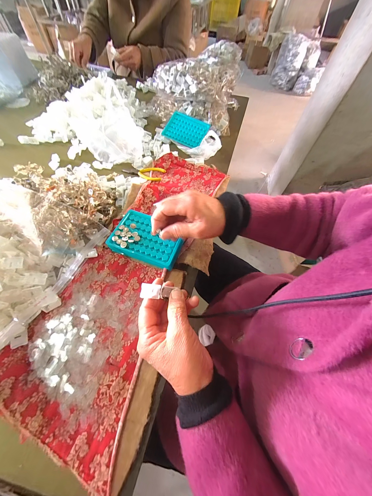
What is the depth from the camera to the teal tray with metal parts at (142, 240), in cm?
36.6
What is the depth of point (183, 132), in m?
0.569
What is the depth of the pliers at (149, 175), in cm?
50.4
